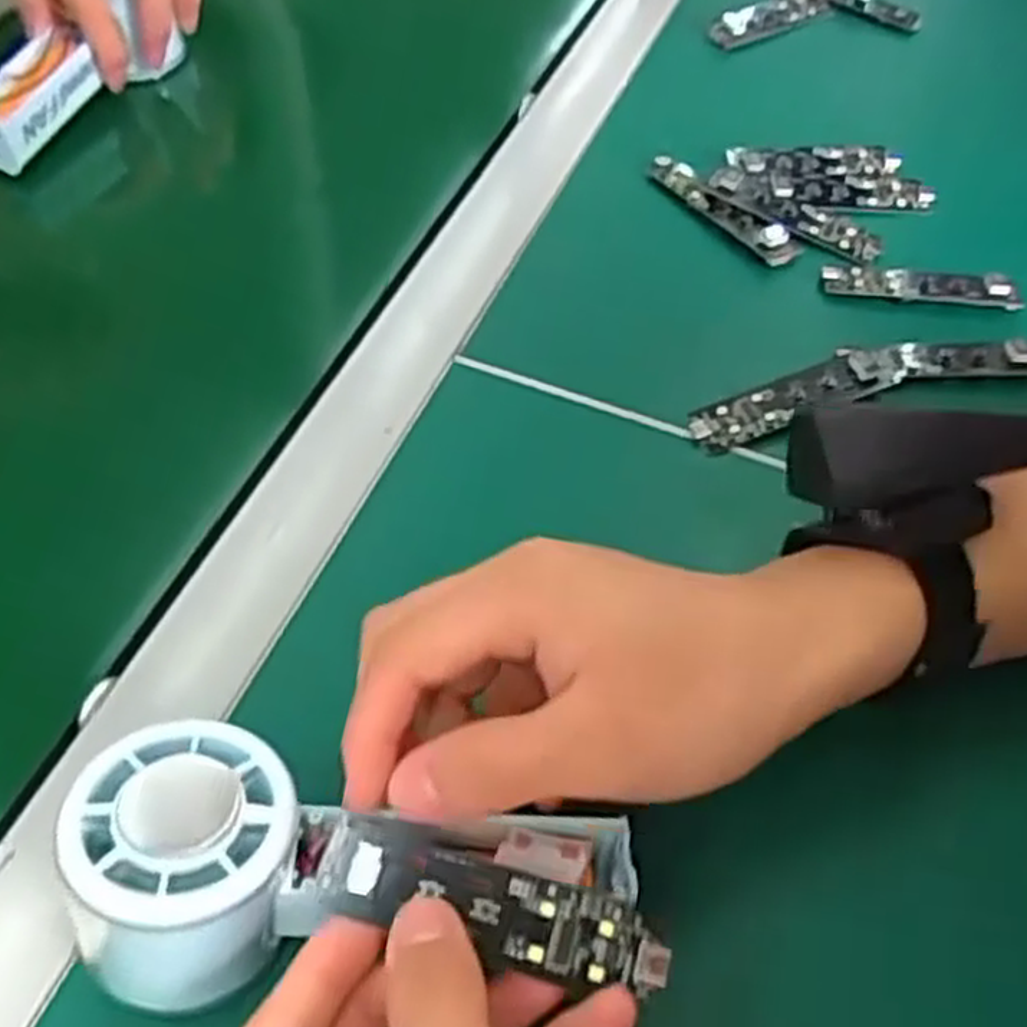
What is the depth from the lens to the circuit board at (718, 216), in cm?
53.2
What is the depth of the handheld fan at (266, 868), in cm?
28.6
